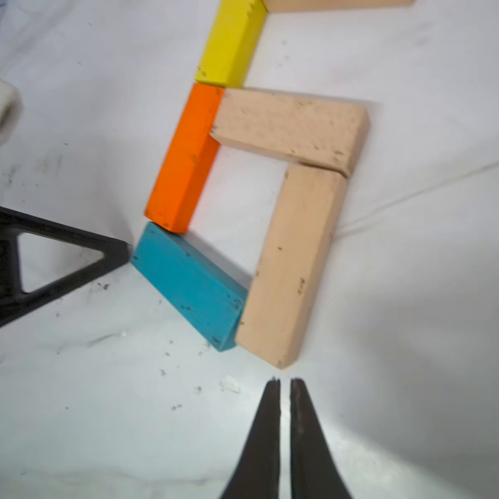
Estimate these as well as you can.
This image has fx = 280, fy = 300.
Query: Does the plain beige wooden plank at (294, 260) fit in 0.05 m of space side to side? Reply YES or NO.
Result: YES
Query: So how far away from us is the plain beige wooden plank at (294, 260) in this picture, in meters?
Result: 0.137
